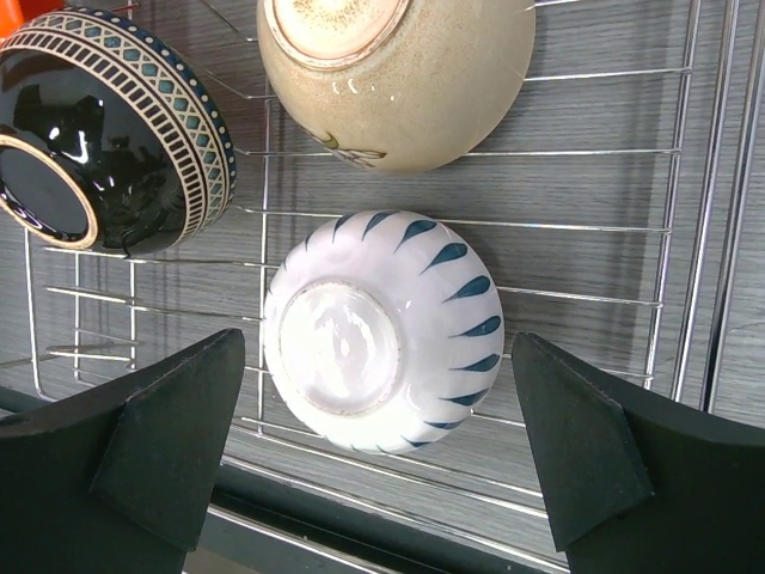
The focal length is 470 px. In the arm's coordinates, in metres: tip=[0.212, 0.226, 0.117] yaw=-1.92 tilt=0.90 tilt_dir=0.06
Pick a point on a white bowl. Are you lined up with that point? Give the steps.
White bowl: pixel (383, 329)
Spot straight below the gripper: (409, 330)
Error right in the picture ≈ -0.009 m
Error up in the picture ≈ 0.000 m
Picture right, in the arm's axes = (cos(yaw), sin(yaw)) = (cos(-1.92), sin(-1.92)) = (-0.342, -0.940)
Picture up, in the arm's axes = (-sin(yaw), cos(yaw)) = (0.940, -0.342)
Move = error right * picture right + error up * picture up = -0.009 * (-0.342, -0.940) + 0.000 * (0.940, -0.342) = (0.003, 0.008) m
New position = tip + move = (0.212, 0.226) + (0.003, 0.008) = (0.215, 0.234) m
Length of the move = sqrt(0.003^2 + 0.008^2) = 0.009 m
Lined up (within 0.02 m)? 0.009 < 0.02, so yes
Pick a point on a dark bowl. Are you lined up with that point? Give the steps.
Dark bowl: pixel (109, 144)
Spot straight below the gripper: (409, 330)
Error right in the picture ≈ -0.110 m
Error up in the picture ≈ 0.069 m
Picture right, in the arm's axes = (cos(yaw), sin(yaw)) = (cos(-1.92), sin(-1.92)) = (-0.342, -0.940)
Picture up, in the arm's axes = (-sin(yaw), cos(yaw)) = (0.940, -0.342)
Move = error right * picture right + error up * picture up = -0.110 * (-0.342, -0.940) + 0.069 * (0.940, -0.342) = (0.102, 0.080) m
New position = tip + move = (0.212, 0.226) + (0.102, 0.080) = (0.314, 0.306) m
Length of the move = sqrt(0.102^2 + 0.080^2) = 0.130 m
Lined up (within 0.02 m)? 0.130 >= 0.02, so no
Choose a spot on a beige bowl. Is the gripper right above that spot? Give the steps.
Beige bowl: pixel (395, 72)
Spot straight below the gripper: (409, 330)
Error right in the picture ≈ -0.003 m
Error up in the picture ≈ 0.090 m
Picture right, in the arm's axes = (cos(yaw), sin(yaw)) = (cos(-1.92), sin(-1.92)) = (-0.342, -0.940)
Picture up, in the arm's axes = (-sin(yaw), cos(yaw)) = (0.940, -0.342)
Move = error right * picture right + error up * picture up = -0.003 * (-0.342, -0.940) + 0.090 * (0.940, -0.342) = (0.086, -0.028) m
New position = tip + move = (0.212, 0.226) + (0.086, -0.028) = (0.298, 0.198) m
Length of the move = sqrt(0.086^2 + (-0.028)^2) = 0.090 m
Lined up (within 0.02 m)? 0.090 >= 0.02, so no
